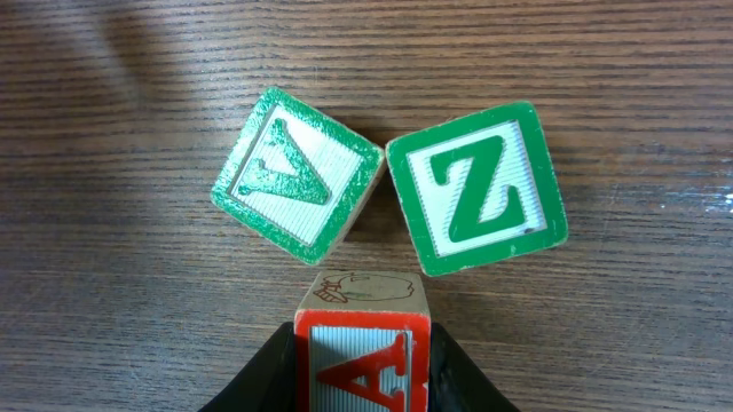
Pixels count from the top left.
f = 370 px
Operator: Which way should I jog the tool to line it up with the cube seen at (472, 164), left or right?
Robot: My answer: right.
